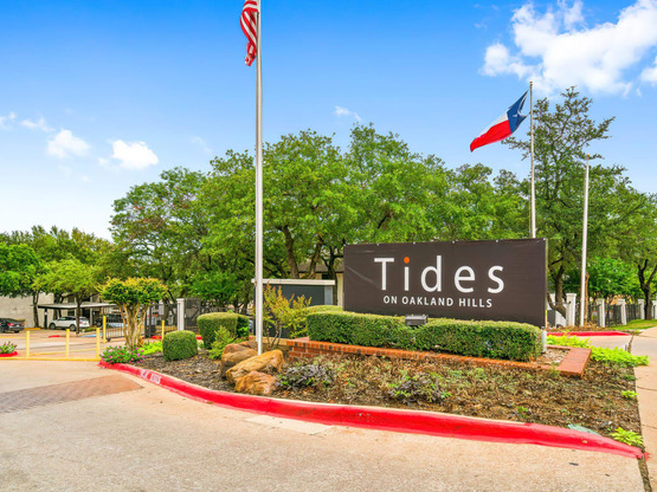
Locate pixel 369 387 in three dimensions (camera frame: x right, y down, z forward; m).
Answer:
(0.62, 2.15, 7.05)

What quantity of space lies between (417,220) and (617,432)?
2078 centimetres

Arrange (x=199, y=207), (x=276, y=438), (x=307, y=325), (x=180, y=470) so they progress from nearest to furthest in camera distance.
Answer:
(x=180, y=470), (x=276, y=438), (x=307, y=325), (x=199, y=207)

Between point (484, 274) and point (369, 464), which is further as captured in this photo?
point (484, 274)

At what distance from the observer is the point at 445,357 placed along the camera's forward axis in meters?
8.06

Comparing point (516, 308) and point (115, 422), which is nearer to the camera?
point (115, 422)

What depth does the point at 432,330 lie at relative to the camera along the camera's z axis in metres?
8.53

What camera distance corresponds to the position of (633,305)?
36.6m

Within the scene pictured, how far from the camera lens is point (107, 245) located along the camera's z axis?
124 ft

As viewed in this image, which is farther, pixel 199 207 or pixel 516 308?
pixel 199 207

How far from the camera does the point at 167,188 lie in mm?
35157

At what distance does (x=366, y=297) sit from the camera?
32.6ft

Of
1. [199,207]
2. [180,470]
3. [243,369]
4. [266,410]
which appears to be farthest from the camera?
[199,207]

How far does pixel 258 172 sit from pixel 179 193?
25278 millimetres

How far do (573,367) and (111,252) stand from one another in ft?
113

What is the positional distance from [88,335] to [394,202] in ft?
89.0

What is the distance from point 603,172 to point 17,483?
103 feet

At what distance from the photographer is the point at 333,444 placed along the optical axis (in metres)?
5.32

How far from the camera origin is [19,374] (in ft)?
37.7

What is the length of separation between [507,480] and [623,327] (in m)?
27.1

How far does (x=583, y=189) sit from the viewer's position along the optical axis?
28.8 metres

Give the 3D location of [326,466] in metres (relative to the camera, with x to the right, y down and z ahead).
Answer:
(-0.03, 2.20, 4.61)

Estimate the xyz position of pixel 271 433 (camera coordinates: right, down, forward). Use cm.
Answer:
(-72, 237, 581)
